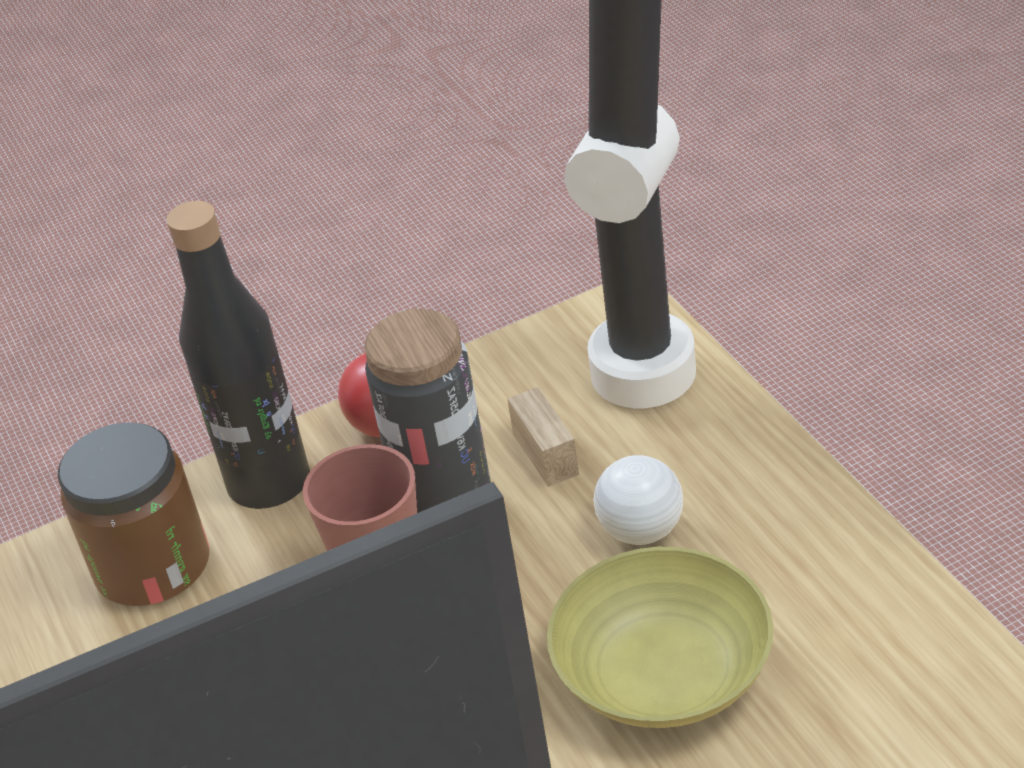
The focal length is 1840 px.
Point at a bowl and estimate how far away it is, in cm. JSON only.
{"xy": [660, 636], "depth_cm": 114.1}
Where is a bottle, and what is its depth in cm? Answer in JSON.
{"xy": [235, 368], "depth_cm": 118.9}
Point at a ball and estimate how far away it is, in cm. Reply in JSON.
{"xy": [638, 500], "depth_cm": 116.6}
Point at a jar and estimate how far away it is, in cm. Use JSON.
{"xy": [427, 402], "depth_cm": 114.5}
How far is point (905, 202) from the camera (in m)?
2.422
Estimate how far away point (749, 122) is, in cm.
260.1
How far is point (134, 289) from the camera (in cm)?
248.4
